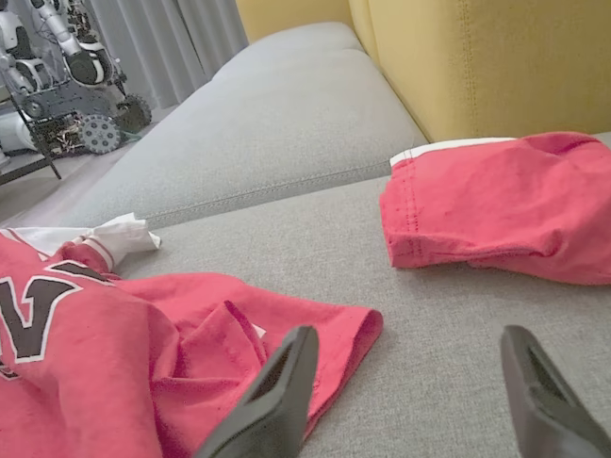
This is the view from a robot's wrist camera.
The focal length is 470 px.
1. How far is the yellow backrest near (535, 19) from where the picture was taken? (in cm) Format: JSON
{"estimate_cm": 49.4}
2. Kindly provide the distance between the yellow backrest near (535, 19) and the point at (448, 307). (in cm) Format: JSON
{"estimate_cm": 40.7}
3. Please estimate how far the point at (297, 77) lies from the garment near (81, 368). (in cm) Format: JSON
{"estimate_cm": 101.7}
